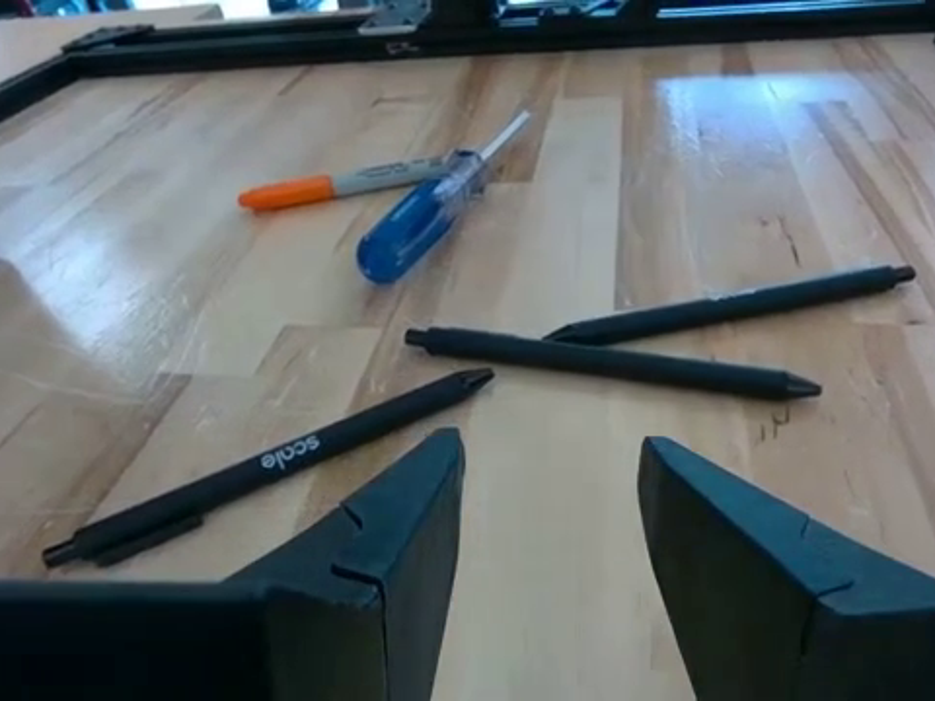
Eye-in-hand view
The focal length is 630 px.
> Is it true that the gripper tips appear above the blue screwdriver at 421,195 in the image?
No
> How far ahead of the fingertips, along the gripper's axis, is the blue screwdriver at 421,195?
0.207 m
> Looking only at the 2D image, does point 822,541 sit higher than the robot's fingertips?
No
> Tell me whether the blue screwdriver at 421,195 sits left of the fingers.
Yes
